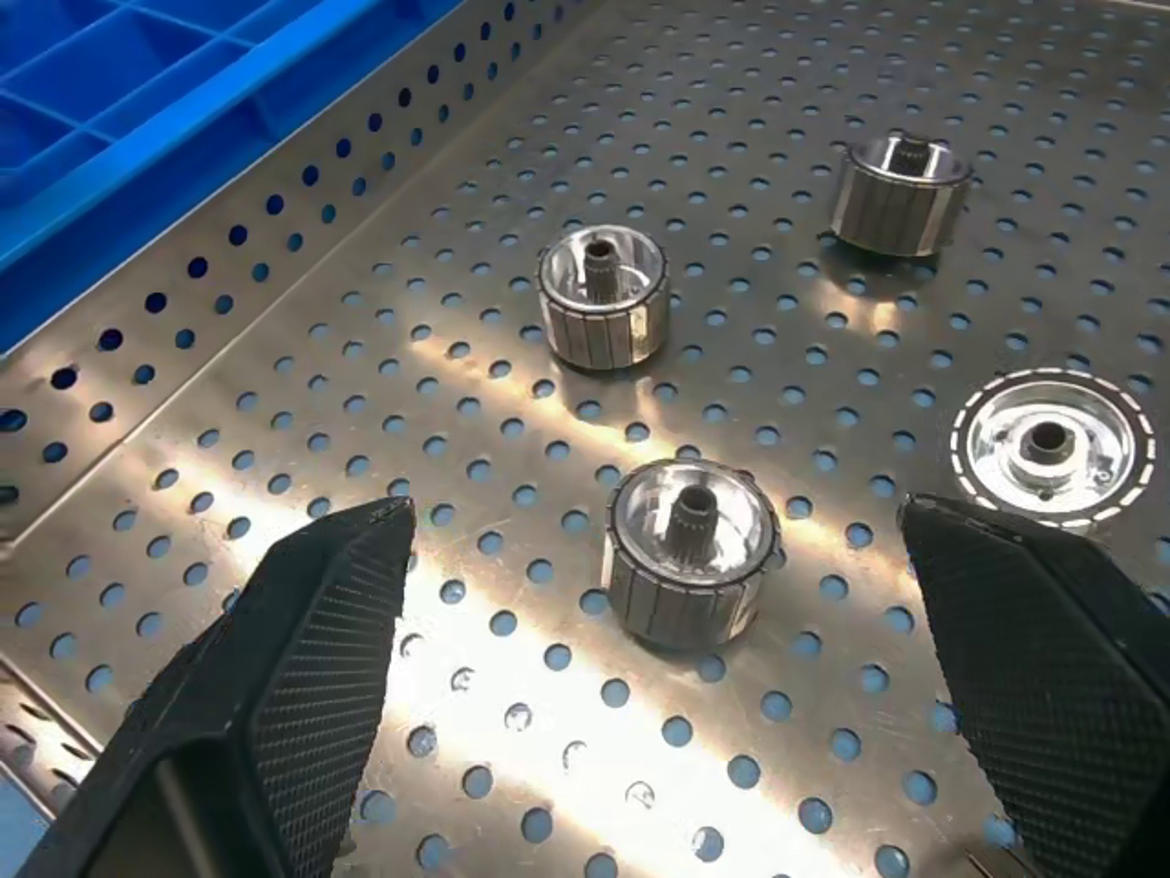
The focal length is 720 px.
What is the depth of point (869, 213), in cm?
23.2
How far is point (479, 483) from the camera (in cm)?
21.4
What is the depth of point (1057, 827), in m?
0.069
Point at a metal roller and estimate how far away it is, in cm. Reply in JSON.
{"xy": [604, 284], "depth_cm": 21.2}
